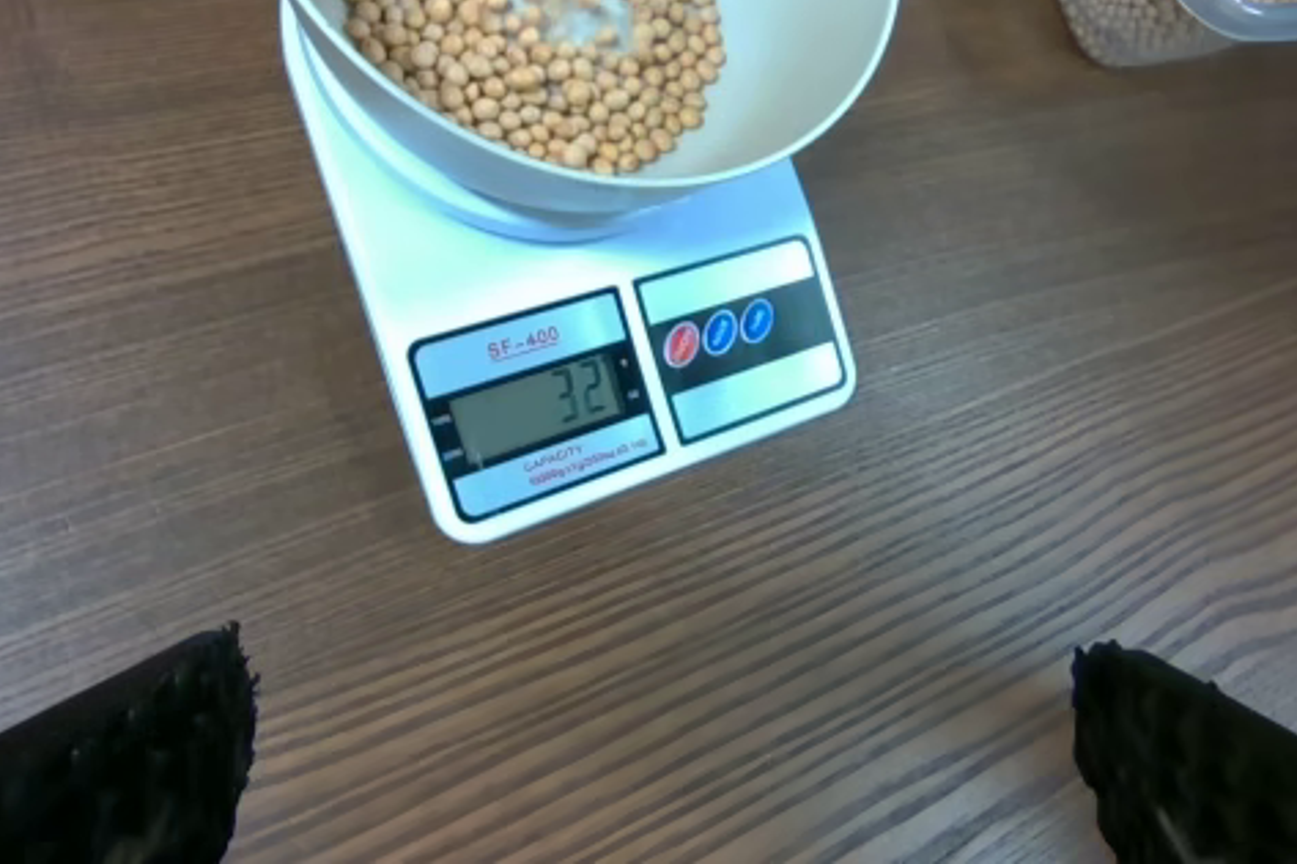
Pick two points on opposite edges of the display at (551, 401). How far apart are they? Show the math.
Actual size ≈ 5.1 cm
Edges: (458, 435), (615, 379)
Size in pixels = √((615 − 458)² + (435 − 379)²) = 167 px
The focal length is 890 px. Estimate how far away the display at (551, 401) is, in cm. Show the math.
Depth = focal length × actual size ÷ size in pixels = 890 × 5.1 ÷ 167 = 27.2 cm
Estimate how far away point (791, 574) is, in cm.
30.8
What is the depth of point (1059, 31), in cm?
40.4
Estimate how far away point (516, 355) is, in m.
0.267
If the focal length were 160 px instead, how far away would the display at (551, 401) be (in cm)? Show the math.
Depth = focal length × actual size ÷ size in pixels = 160 × 5.1 ÷ 167 = 4.9 cm
